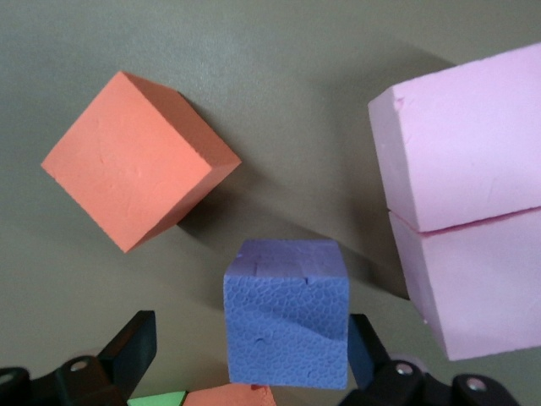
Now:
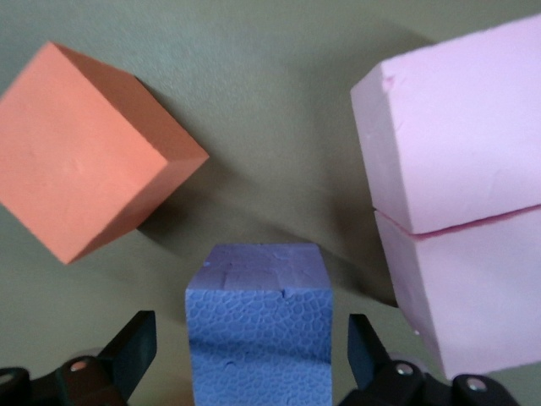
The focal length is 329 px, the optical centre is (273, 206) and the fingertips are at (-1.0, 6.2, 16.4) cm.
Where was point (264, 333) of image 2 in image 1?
[290, 314]
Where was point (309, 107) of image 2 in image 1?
[331, 119]
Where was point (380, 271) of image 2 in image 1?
[394, 265]
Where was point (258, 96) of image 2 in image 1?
[285, 109]
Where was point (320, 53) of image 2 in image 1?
[341, 71]
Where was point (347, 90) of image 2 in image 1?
[365, 104]
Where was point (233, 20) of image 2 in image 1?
[264, 43]
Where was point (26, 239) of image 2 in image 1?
[93, 232]
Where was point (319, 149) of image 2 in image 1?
[339, 155]
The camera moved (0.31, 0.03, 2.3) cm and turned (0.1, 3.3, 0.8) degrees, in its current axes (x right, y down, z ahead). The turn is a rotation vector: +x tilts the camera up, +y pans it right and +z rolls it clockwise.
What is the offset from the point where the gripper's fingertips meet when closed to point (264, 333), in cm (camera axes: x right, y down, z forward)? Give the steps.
Match in image 1: (290, 314)
Lens distortion: small
With the camera's turn undone = (290, 314) rotated by (-0.1, -3.3, -0.8) degrees = (273, 314)
Parallax in y = 314 − 333 = -19 px
Pixels from centre = 314 − 206 = 108 px
Depth = (focal length × move down − pixels from centre × move ahead) / parallax = (329 × 0.03 − 108 × 2.3) / (-19) = (9.87 − 248.4) / (-19) = -238.53 / (-19) = 12.6 cm
Right of the camera = (x − centre x) × depth / focal length = (264 − 273) × 12.6 / 329 = -0.3 cm
Down from the camera = (y − centre y) × depth / focal length = (333 − 206) × 12.6 / 329 = 4.9 cm
From the fingertips = (right, down, depth) − fingertips = (-0.3, 4.9, 12.6) − (-1.0, 6.2, 16.4) = (0.7, -1.3, -3.8) cm
Between the fingers? maybe
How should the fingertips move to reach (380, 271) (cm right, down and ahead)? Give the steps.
Match in image 1: (394, 265)
Lens distortion: small
With the camera's turn undone = (394, 265) rotated by (-0.1, -3.3, -0.8) degrees = (374, 263)
Parallax in y = 263 − 271 = -8 px, too small to triangulate
Estimated depth ≈ 18.8 cm
Right of the camera = (x − centre x) × depth / focal length = (380 − 273) × 18.8 / 329 = 6.1 cm
Down from the camera = (y − centre y) × depth / focal length = (271 − 206) × 18.8 / 329 = 3.7 cm
From the fingertips = (right, down, depth) − fingertips = (6.1, 3.7, 18.8) − (-1.0, 6.2, 16.4) = (7.1, -2.5, 2.4) cm
Between the fingers? no
